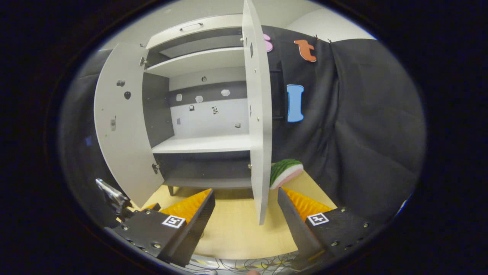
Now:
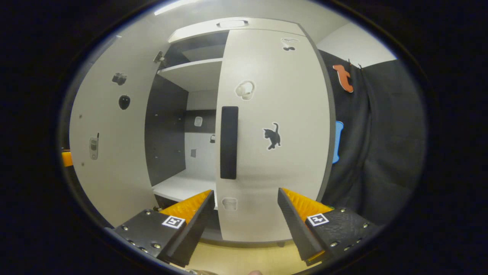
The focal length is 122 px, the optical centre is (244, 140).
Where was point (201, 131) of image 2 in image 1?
[182, 104]
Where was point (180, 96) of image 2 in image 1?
[163, 82]
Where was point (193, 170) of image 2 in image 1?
[180, 134]
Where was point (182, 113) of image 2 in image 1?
[167, 94]
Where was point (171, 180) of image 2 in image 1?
[165, 142]
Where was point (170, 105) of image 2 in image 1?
[157, 90]
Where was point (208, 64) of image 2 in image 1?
[177, 60]
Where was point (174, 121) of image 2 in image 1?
[162, 100]
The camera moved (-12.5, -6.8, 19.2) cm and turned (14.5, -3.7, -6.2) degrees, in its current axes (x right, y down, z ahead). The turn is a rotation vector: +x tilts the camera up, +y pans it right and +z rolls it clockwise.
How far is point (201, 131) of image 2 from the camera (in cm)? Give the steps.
Match in image 1: (182, 104)
Lens distortion: too large to triangulate
Estimated depth ≈ 57.0 cm
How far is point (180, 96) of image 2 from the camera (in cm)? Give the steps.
Match in image 1: (163, 82)
Lens distortion: too large to triangulate
Estimated depth ≈ 48.5 cm
